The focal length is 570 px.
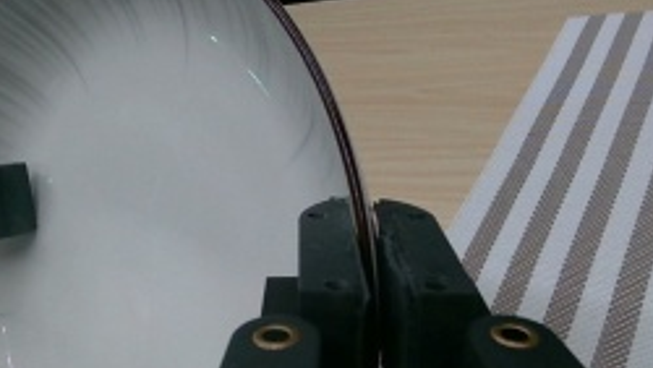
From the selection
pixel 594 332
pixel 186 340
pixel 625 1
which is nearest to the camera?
pixel 186 340

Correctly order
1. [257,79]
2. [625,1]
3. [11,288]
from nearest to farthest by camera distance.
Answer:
[257,79], [11,288], [625,1]

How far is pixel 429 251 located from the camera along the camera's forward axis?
86 mm

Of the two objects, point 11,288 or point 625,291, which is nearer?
point 11,288

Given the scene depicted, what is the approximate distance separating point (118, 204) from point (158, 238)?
0.019 meters

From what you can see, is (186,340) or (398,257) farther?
(186,340)

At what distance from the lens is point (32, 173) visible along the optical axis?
0.617 feet

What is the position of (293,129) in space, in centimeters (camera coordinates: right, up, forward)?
(-0.7, 1.1, 11.9)

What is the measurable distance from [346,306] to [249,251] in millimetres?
70

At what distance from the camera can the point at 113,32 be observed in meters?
0.165

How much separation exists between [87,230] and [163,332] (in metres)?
0.043

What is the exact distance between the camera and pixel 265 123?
128 mm

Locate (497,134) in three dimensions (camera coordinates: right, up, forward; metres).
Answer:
(0.102, 0.029, 0.344)

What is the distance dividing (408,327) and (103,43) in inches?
5.36

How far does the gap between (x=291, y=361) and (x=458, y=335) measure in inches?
0.92

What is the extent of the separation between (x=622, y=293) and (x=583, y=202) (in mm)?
58

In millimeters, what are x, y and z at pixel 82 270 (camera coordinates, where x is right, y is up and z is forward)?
(-79, -28, 180)

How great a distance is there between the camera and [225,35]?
0.425ft

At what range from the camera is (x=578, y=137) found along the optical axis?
0.317 m

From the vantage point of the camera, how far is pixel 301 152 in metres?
0.118

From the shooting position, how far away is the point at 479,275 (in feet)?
0.884

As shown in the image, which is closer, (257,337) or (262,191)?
(257,337)

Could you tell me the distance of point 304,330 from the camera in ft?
0.228
